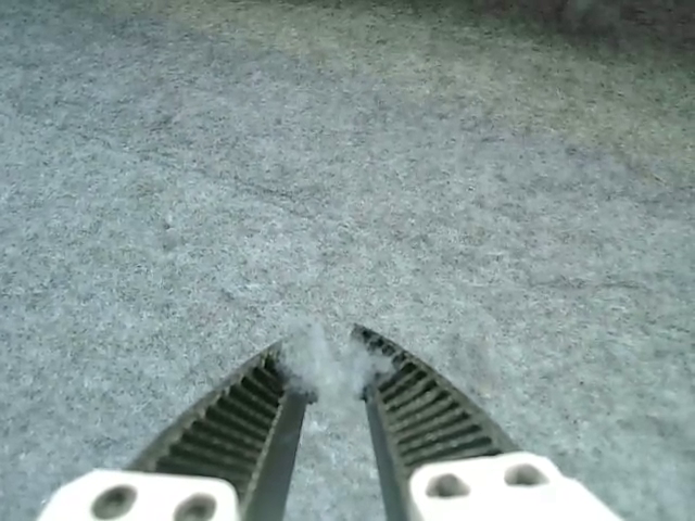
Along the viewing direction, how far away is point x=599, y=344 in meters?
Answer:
Maybe 0.209m.
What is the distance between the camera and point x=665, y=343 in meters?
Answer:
Maybe 0.208m.
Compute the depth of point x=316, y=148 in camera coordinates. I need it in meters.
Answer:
Its depth is about 0.271m.
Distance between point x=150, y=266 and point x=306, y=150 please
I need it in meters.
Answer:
approx 0.102m
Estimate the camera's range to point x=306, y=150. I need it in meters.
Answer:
0.270m.
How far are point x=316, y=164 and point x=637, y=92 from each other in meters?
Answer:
Estimated: 0.194m.
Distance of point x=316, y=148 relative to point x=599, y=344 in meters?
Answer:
~0.170m
